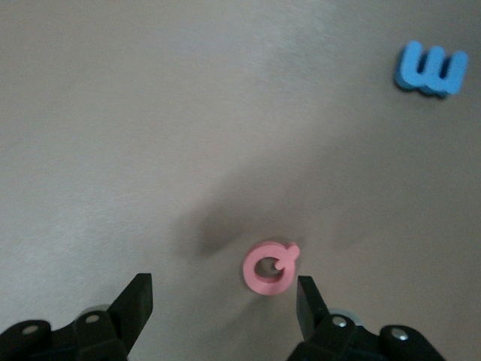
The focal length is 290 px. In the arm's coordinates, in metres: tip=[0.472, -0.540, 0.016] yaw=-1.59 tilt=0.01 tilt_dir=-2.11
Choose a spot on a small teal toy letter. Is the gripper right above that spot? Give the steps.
Small teal toy letter: at (437, 74)
Going straight down, the gripper lands at: (226, 276)
Gap right in the image ≈ 0.126 m
Gap up in the image ≈ 0.122 m
Image right, in the arm's axes = (cos(yaw), sin(yaw)) = (cos(-1.59), sin(-1.59)) = (-0.019, -1.000)
Image up, in the arm's axes = (-sin(yaw), cos(yaw)) = (1.000, -0.019)
Move = gap right * image right + gap up * image up = 0.126 * (-0.019, -1.000) + 0.122 * (1.000, -0.019) = (0.120, -0.128) m
Target = tip + move = (0.472, -0.540) + (0.120, -0.128) = (0.592, -0.668) m
Length of the move = sqrt(0.120^2 + (-0.128)^2) = 0.175 m
Lined up (within 0.02 m)? 0.175 >= 0.02, so no
